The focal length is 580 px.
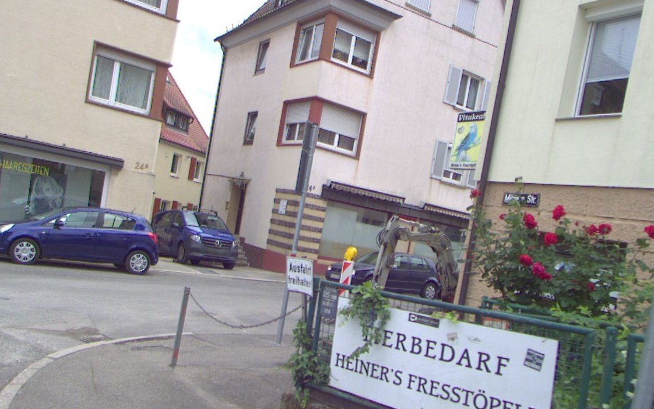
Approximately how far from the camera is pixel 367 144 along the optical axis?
2168 centimetres

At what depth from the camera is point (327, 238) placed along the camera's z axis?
21.3 meters

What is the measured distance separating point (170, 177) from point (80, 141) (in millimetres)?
18126

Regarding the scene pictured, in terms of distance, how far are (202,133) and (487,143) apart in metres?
32.0

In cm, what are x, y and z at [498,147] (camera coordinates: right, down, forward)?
(252, -79, 873)

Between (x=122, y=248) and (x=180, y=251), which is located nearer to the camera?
(x=122, y=248)

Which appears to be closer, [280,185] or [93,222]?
[93,222]

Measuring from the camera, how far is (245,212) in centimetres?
2356

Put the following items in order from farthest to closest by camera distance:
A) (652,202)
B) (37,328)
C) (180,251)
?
(180,251) > (37,328) > (652,202)

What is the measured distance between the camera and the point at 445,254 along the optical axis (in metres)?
12.2

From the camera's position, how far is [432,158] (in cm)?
2347

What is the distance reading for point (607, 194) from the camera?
7225mm

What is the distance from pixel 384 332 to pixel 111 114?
14.9 metres

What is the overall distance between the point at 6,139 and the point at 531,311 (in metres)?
14.3

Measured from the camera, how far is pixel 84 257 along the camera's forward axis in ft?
42.9

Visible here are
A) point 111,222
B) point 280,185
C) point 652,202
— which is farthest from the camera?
point 280,185

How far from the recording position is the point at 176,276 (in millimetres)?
15047

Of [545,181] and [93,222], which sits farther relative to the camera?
[93,222]

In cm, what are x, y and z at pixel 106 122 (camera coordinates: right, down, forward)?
(-635, -225, 1661)

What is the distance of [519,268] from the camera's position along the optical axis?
545 centimetres

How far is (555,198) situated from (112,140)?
13.0 m

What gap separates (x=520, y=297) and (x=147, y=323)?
588cm

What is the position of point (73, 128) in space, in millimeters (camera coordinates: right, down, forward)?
(-7116, -2038, 16124)
